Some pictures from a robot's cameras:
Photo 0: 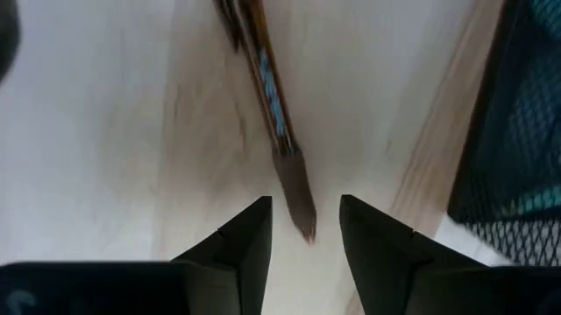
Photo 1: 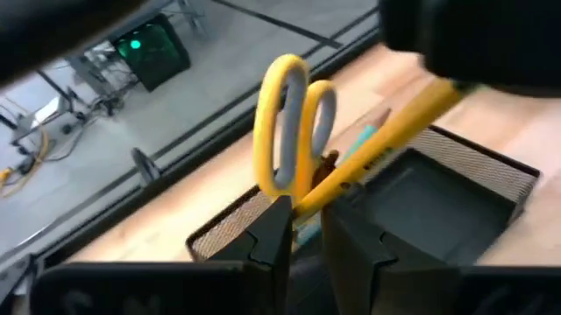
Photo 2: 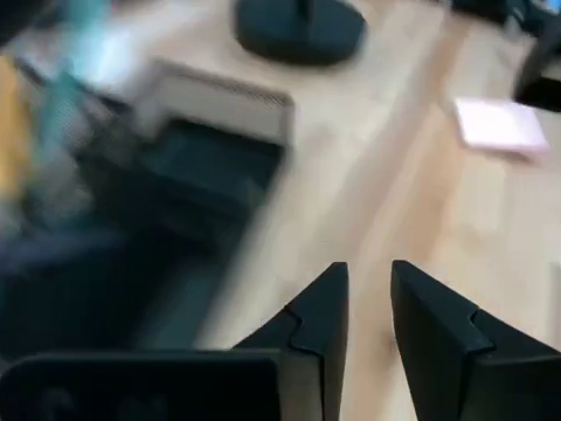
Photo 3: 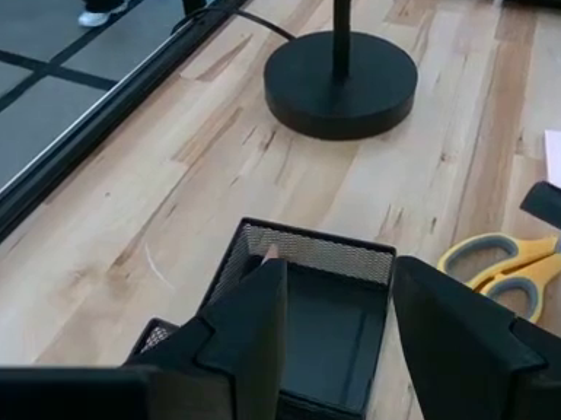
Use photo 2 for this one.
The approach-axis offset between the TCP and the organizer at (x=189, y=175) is 17 centimeters.
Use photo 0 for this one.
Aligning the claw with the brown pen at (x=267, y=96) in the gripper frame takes 2 centimeters to the left and 4 centimeters up.
